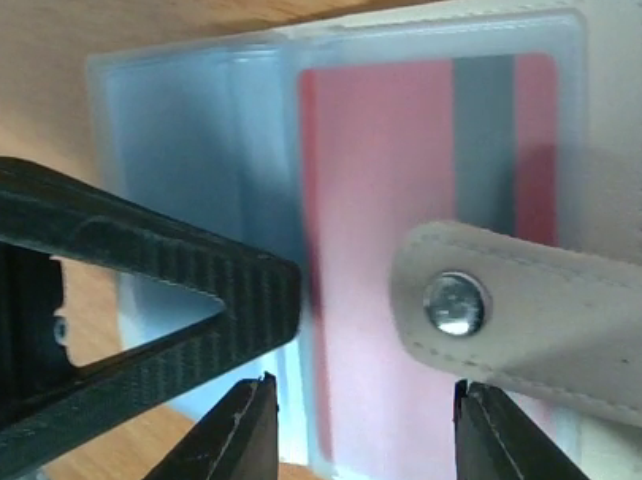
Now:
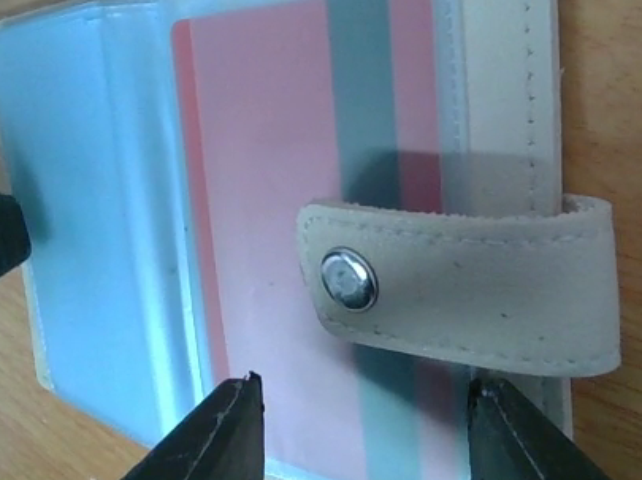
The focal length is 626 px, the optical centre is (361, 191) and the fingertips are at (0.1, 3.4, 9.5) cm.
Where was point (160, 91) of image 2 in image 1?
[280, 133]
